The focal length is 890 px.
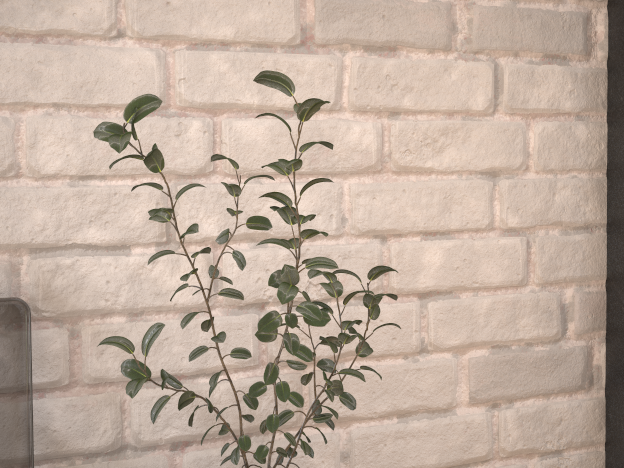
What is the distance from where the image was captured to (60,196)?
0.90 m

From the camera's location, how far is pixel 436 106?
104 cm

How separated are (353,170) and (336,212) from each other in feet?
0.17

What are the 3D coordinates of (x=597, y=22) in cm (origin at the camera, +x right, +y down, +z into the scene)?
(37, -27, 112)

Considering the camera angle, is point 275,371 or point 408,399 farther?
point 408,399

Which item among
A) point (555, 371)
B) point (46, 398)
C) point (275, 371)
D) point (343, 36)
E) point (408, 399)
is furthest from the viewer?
point (555, 371)

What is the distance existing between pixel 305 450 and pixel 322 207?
0.94 feet

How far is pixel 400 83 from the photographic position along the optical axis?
1.02 m

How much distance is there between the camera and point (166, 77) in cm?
93

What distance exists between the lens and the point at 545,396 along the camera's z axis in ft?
3.71

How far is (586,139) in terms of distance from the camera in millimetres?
1121

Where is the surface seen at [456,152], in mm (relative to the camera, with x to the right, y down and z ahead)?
(173, -98, 1056)

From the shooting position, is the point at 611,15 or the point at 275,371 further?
the point at 611,15

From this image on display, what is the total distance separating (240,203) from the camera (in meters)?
0.97

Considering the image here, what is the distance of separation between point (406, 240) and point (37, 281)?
1.36ft

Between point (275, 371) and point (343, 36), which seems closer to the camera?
point (275, 371)

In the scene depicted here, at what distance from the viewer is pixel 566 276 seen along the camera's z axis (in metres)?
1.13

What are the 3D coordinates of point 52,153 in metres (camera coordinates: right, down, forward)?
(-0.26, -0.08, 0.89)

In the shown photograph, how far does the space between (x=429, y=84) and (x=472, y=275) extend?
237 millimetres

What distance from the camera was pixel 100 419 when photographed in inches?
36.7

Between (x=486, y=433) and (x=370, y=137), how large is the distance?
15.5 inches

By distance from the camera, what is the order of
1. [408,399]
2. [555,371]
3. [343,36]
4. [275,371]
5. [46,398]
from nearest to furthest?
[275,371], [46,398], [343,36], [408,399], [555,371]

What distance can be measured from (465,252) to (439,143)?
14 cm
